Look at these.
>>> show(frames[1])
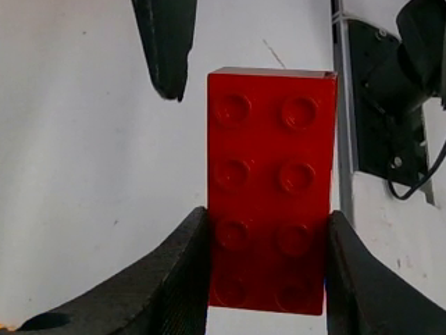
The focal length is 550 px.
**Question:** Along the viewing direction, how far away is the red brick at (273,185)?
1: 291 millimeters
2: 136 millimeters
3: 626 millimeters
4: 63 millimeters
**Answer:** 2

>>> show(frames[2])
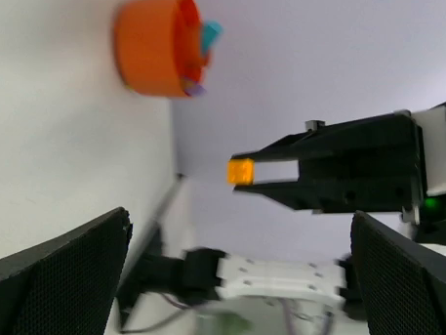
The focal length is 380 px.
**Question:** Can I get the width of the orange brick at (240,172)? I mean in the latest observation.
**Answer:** 17 millimeters

